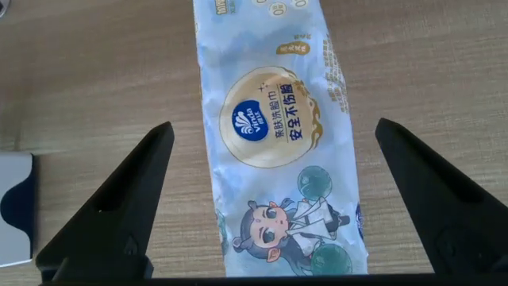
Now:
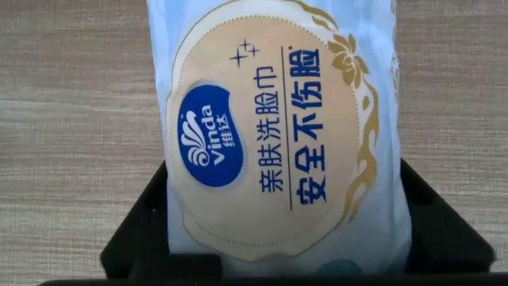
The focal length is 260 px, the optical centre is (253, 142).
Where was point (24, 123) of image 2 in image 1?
[107, 156]
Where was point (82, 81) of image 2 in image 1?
[140, 126]
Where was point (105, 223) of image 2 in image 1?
[159, 211]
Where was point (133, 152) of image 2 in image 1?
[173, 165]
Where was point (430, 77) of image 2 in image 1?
[349, 96]
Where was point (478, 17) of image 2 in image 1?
[371, 57]
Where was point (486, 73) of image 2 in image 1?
[383, 89]
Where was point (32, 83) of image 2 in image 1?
[111, 132]
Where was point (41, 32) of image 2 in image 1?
[115, 102]
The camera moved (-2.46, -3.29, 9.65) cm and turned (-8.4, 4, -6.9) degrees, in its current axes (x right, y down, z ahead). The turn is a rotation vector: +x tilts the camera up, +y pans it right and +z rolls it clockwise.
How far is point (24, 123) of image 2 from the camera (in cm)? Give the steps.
In image 1: (107, 156)
Lens distortion: small
Corrected for the turn = (107, 156) rotated by (8.4, -4, 6.9) degrees = (83, 98)
Shift in x = 83 − 24 = 59 px
Pixels from centre = 83 − 253 = -170 px
Depth = (focal length × move right − pixels from centre × move ahead) ÷ shift = (260 × (-2.46) − (-170) × 9.65) ÷ 59 = (-639.6 − (-1640.5)) ÷ 59 = 1000.9 ÷ 59 = 17.0 cm
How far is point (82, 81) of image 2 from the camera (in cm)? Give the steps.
In image 1: (140, 126)
Lens distortion: small
Corrected for the turn = (140, 126) rotated by (8.4, -4, 6.9) degrees = (120, 70)
Shift in x = 120 − 82 = 38 px
Pixels from centre = 120 − 253 = -133 px
Depth = (focal length × move right − pixels from centre × move ahead) ÷ shift = (260 × (-2.46) − (-133) × 9.65) ÷ 38 = (-639.6 − (-1283.45)) ÷ 38 = 643.85 ÷ 38 = 16.9 cm
